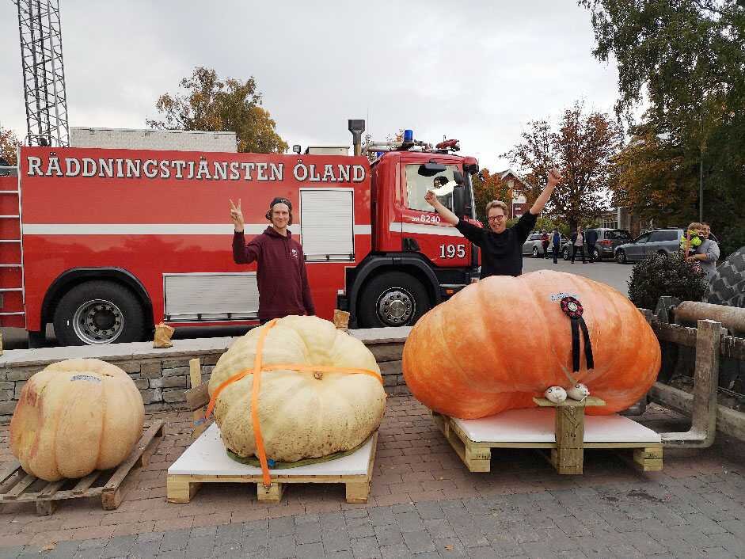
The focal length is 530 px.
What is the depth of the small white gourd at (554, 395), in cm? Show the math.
Edge pixels: (544, 395), (567, 395)
Actual span ≈ 13.4 cm
Apparent span = 567 - 544 = 23 px
Depth = focal length * actual span / apparent span = 530 * 13.4 / 23 = 308.8 cm
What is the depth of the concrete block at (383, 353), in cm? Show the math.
Edge pixels: (367, 346), (403, 343)
Actual span ≈ 35.7 cm
Apparent span = sqrt((403 - 367)^2 + (346 - 343)^2) = 36 px
Depth = focal length * actual span / apparent span = 530 * 35.7 / 36 = 525.6 cm
